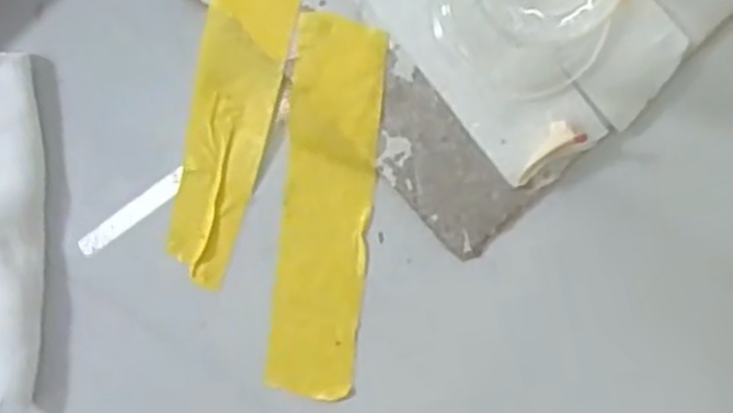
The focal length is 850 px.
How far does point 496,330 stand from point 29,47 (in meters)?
0.123

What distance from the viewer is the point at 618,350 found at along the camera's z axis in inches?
7.44

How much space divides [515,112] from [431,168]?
22 millimetres

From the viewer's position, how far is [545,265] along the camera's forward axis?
19.0 cm

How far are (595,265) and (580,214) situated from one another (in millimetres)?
12

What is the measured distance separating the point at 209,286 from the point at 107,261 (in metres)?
0.025

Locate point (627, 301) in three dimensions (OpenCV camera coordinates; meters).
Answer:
(0.057, 0.021, 0.189)

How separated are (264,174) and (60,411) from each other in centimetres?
7.1

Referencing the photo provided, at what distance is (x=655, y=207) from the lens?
18.8cm

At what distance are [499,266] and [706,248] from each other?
1.77 inches

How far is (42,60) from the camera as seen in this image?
7.51 inches

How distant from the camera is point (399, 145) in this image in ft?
0.612

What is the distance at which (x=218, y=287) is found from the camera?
0.190m

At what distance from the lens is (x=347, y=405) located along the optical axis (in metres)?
0.190

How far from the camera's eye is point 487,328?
0.191 m

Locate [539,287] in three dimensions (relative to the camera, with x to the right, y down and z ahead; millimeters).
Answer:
(38, 18, 190)

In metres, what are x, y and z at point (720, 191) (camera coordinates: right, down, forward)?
(0.077, -0.003, 0.189)

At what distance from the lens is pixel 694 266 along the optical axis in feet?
0.618
